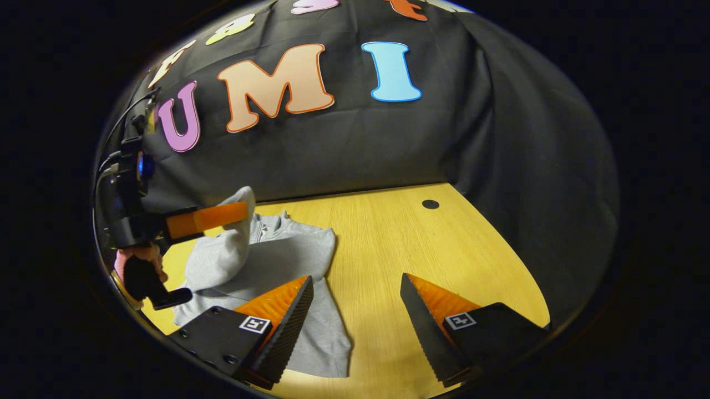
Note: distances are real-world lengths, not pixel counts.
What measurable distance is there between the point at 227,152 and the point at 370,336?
2.446 feet

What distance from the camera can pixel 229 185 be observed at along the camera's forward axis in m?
0.585

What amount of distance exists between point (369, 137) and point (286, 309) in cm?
55.3

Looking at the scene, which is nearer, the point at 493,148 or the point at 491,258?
the point at 491,258

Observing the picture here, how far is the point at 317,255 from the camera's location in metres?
0.369

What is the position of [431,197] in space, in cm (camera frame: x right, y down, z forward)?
(25.2, -2.5, 55.4)

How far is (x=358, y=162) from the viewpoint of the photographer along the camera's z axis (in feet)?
1.885

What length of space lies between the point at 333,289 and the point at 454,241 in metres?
0.301

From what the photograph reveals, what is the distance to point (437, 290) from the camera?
0.107 meters

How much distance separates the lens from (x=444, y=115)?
0.490 m

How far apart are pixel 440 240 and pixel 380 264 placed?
162 millimetres

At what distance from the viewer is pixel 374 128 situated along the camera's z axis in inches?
20.37

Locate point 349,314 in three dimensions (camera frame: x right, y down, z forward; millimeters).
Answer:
(-11, 218, 253)

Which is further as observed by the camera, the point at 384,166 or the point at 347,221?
the point at 384,166

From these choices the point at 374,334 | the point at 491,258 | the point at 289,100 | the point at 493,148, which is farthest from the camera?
the point at 493,148

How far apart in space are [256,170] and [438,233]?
0.633 meters

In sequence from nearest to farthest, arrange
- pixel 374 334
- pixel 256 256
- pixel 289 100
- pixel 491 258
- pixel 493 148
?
pixel 374 334
pixel 491 258
pixel 256 256
pixel 289 100
pixel 493 148

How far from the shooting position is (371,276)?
1.069ft

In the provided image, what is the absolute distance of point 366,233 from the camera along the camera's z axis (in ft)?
1.447

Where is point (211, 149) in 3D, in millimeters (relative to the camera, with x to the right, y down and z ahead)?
(-558, -238, 486)

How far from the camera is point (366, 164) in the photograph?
0.578 meters

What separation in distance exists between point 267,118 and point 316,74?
0.752ft
